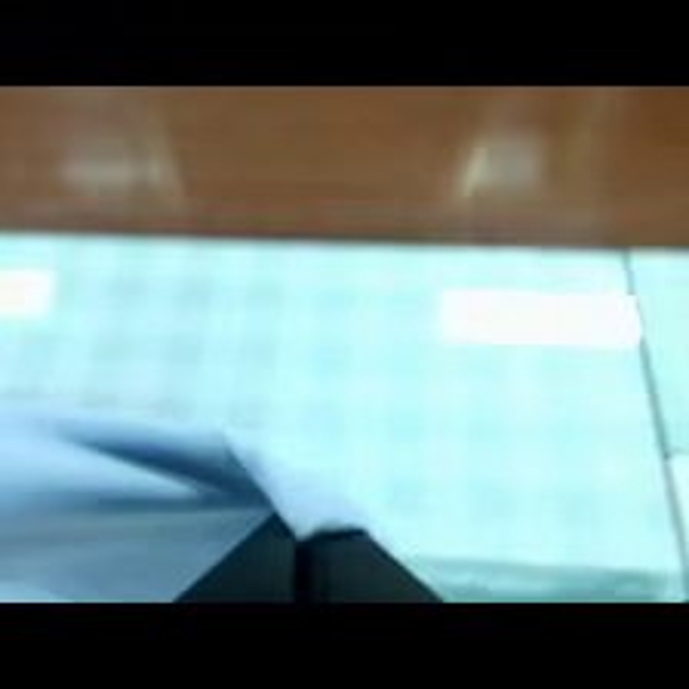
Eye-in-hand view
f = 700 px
Q1. If I'm looking through this camera, how far away is pixel (472,376)?
(A) 0.720 metres
(B) 0.419 metres
A1. (A) 0.720 metres

Q2. What depth does the camera see pixel (327,555) at?
(A) 0.327 metres
(B) 0.157 metres
A2. (B) 0.157 metres

Q3. Distance from pixel (327,555) to pixel (472,376)?
(A) 0.590 metres
(B) 0.137 metres
(C) 0.284 metres
(D) 0.066 metres
A3. (A) 0.590 metres

Q4. In this photo, does pixel (413,247) lie less than 0.4 metres from the point the shot was taken from?
(A) Yes
(B) No
A4. (B) No

Q5. For pixel (650,481) and pixel (539,278), whose distance to the camera is larger?
(A) pixel (650,481)
(B) pixel (539,278)
A5. (B) pixel (539,278)

Q6. Next, the distance between pixel (650,481) and pixel (502,330).
(A) 0.873 metres
(B) 0.100 metres
(C) 0.424 metres
(D) 0.206 metres
A6. (D) 0.206 metres

Q7. In this picture, how far from the camera is pixel (536,422)?
(A) 0.329 metres
(B) 0.690 metres
(C) 0.999 metres
(D) 0.477 metres
A7. (B) 0.690 metres

Q8. Let me know the depth of pixel (502,330).
(A) 1.522 metres
(B) 0.749 metres
(C) 0.181 metres
(D) 0.368 metres
A8. (B) 0.749 metres

